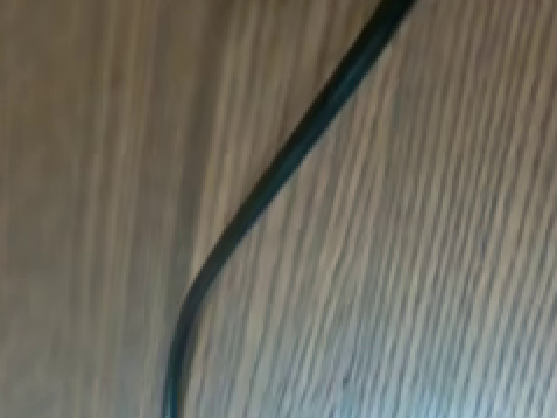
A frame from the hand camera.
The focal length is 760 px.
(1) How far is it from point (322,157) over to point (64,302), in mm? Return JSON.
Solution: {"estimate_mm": 81}
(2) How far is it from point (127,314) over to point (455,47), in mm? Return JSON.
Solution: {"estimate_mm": 99}
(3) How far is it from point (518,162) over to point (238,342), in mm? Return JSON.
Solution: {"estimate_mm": 74}
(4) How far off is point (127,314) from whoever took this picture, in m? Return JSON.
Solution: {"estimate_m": 0.182}
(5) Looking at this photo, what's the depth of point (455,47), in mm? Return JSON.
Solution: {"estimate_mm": 133}
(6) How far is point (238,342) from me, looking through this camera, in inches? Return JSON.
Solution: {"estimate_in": 6.7}
